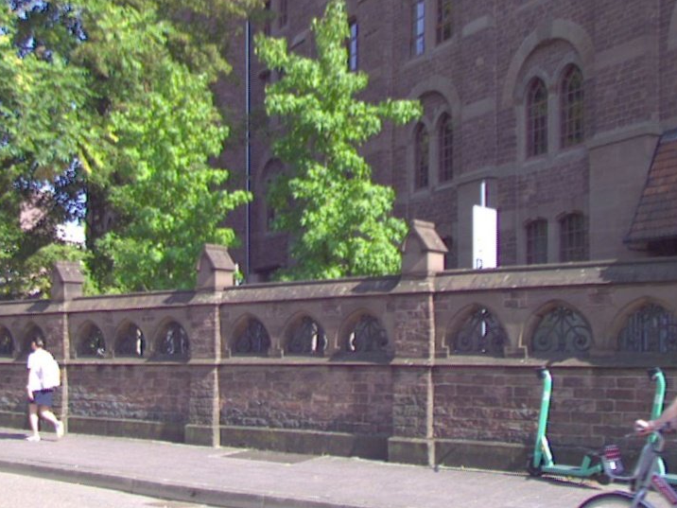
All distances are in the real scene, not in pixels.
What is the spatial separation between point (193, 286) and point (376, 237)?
3.92 m

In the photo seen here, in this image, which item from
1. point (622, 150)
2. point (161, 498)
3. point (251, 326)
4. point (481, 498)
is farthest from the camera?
point (622, 150)

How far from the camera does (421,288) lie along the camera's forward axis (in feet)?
37.6

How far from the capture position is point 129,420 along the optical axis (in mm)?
14410

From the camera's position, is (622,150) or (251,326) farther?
(622,150)

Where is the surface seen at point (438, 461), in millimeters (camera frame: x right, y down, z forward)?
(1168, 2378, 11143)

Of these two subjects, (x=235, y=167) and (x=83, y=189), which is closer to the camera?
(x=83, y=189)

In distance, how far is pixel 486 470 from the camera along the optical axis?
10.6 metres

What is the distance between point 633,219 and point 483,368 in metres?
10.6

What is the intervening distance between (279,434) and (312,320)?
1.57 meters

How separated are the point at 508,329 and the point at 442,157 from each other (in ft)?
57.5

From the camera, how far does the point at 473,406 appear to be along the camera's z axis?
11031mm

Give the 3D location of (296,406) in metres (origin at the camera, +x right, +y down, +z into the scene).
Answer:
(-0.57, 1.98, 12.52)

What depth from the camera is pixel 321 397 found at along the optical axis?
40.3 ft

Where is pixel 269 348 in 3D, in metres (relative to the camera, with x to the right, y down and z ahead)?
(-0.94, 1.26, 12.90)

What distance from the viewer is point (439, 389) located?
11.4 metres

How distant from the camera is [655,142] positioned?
2093cm

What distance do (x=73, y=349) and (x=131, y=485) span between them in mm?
5392

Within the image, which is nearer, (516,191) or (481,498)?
(481,498)

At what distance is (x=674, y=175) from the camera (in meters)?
20.1

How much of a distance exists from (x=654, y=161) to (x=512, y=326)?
11144mm

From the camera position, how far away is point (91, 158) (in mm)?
24041

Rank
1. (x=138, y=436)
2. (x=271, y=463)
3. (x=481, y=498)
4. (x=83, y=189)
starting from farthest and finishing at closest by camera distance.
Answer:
(x=83, y=189) → (x=138, y=436) → (x=271, y=463) → (x=481, y=498)
